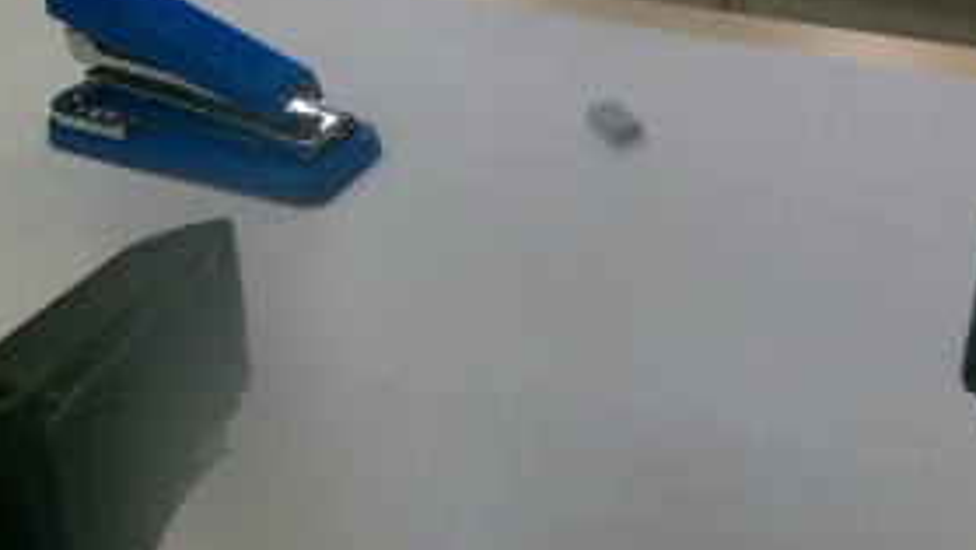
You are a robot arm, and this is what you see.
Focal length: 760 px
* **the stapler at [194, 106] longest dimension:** 126 mm
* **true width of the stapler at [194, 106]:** 57 mm
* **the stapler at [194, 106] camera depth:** 287 mm
